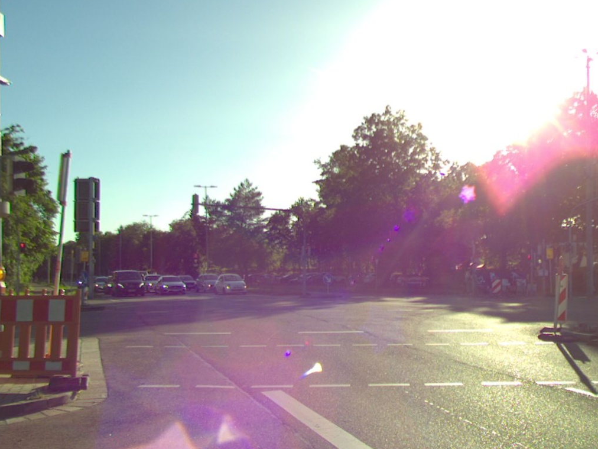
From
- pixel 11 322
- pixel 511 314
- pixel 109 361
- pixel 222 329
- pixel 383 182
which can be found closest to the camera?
pixel 11 322

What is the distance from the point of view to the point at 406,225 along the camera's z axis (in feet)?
187

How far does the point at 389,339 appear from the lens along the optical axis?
12142 millimetres

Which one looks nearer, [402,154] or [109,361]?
[109,361]

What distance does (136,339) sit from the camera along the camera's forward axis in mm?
13280

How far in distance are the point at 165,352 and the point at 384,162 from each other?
169 feet

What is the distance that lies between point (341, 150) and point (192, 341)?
47422 mm

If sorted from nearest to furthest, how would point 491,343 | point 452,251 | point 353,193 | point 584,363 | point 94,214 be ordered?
point 584,363 < point 491,343 < point 94,214 < point 452,251 < point 353,193

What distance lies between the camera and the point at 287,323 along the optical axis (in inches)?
663

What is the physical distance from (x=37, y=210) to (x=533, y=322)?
54.3 metres

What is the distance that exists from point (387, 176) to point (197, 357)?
4922cm

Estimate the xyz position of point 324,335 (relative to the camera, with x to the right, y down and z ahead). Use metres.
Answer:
(0.61, 2.44, 13.32)

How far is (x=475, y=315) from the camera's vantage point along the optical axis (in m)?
19.2

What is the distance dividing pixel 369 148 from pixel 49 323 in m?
50.5

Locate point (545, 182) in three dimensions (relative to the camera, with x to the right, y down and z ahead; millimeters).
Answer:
(22196, -3692, 51398)

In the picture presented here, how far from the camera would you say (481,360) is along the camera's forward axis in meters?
9.11

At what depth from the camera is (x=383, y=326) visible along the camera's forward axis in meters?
15.1

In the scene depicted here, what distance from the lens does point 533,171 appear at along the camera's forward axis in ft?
184

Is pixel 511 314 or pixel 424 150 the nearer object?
pixel 511 314

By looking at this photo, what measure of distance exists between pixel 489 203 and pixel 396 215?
1049cm

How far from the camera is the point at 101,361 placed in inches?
386

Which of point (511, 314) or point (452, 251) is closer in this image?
point (511, 314)

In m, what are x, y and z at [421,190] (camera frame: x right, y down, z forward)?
(12.93, -3.43, 61.05)
